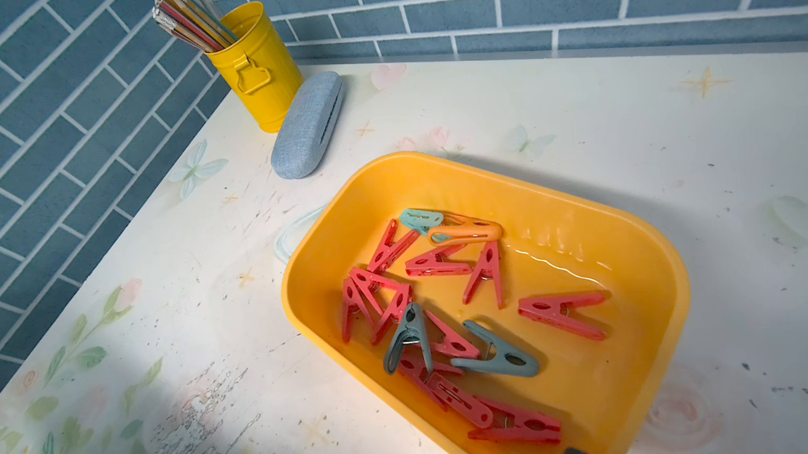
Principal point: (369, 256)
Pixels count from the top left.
1. The camera defines the axes x right, y down, z forward. What's the position of the red peg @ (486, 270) relative to it in centimetres?
(8.7, 0.2, 29.1)
2. Compute the position of the red clothespin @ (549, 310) relative to the camera in centimetres. Axis convention: x right, y down, z forward.
(12.3, 2.8, 25.7)
